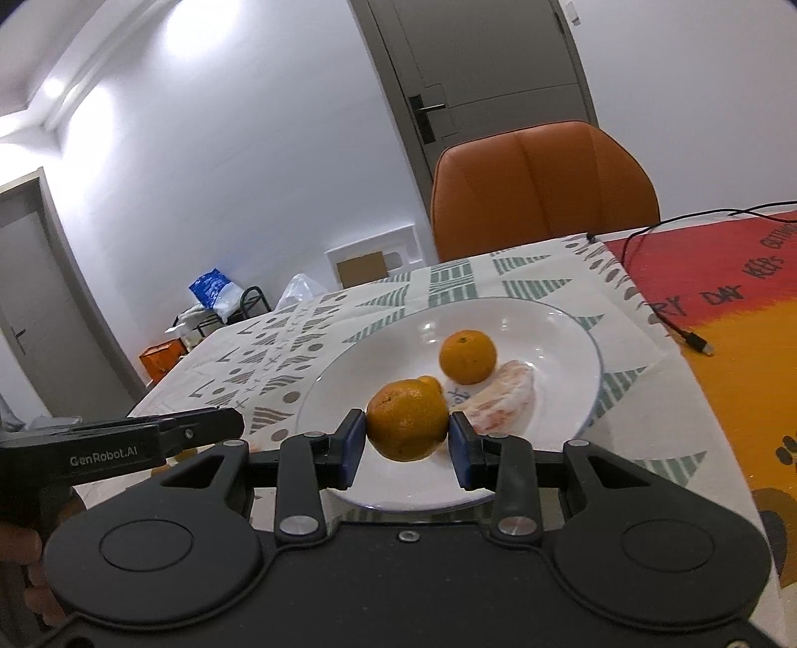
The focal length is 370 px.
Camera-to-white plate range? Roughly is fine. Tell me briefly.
10 in or so.
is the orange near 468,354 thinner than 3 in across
Yes
